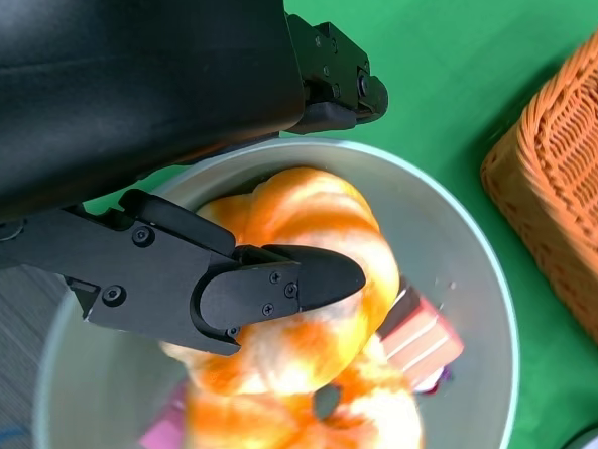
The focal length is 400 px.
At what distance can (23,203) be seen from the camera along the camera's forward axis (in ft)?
0.22

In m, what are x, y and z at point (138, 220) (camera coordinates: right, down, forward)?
(-0.040, -0.001, 0.099)

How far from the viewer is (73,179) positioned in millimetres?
68

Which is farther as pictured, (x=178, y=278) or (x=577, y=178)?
(x=577, y=178)

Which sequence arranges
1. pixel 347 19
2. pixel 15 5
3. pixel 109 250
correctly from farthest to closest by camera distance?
pixel 347 19 → pixel 109 250 → pixel 15 5

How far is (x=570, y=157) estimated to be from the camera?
301mm

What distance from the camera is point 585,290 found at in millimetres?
265

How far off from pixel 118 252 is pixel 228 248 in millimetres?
33

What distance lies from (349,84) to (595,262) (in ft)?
0.57

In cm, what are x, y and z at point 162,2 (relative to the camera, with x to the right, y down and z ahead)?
(-2.5, -4.1, 7.4)

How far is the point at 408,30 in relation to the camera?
0.28m

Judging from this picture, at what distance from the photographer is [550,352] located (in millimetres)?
302

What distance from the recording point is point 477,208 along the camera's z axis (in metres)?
0.29

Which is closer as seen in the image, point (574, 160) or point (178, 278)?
point (178, 278)

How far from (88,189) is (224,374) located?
0.329ft

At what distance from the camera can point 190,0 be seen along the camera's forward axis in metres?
0.08

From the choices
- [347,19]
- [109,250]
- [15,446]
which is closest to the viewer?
[109,250]

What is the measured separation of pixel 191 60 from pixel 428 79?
249 mm

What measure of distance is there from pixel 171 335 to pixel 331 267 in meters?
0.06

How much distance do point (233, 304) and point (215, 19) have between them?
7.2 centimetres

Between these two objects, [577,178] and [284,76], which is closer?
[284,76]

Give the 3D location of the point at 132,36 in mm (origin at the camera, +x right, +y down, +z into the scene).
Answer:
(-29, -33, 70)

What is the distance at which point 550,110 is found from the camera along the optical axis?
0.21 m
